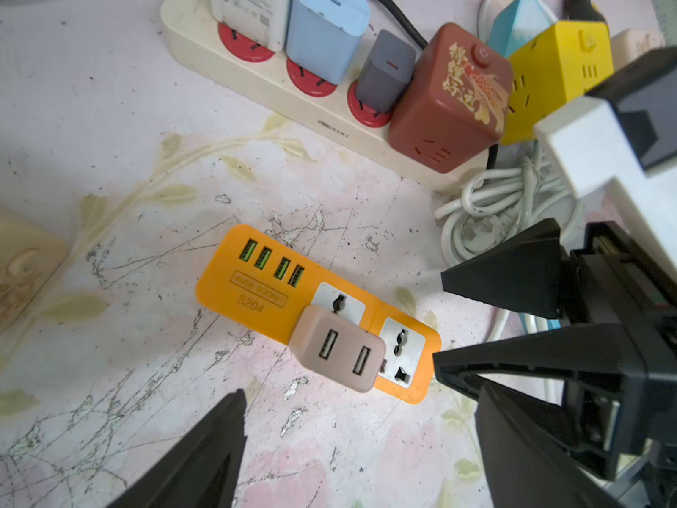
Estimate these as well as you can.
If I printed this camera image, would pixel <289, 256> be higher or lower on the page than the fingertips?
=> Pixel <289, 256> is higher in the camera image.
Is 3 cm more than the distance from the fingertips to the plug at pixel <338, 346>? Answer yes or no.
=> No.
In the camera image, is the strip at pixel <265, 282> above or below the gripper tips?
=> In the camera image, the strip at pixel <265, 282> is above the gripper tips.
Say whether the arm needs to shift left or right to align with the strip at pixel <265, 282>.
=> Hmm, left.
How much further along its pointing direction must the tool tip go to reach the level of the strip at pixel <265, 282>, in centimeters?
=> Estimated 8.0 cm.
